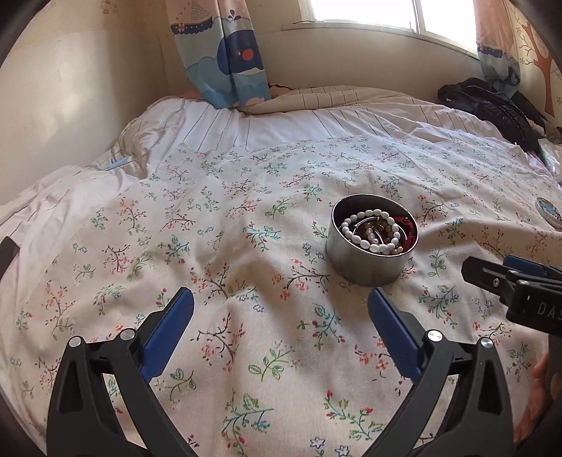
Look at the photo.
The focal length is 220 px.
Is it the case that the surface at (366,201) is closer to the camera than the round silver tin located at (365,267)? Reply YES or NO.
NO
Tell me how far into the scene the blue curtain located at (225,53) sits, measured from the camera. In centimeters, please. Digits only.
64.0
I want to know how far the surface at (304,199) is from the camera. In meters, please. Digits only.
0.296
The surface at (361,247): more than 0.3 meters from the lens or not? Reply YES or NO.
NO
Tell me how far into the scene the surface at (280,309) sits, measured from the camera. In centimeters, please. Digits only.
18.4
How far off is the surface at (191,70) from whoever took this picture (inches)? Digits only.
26.1
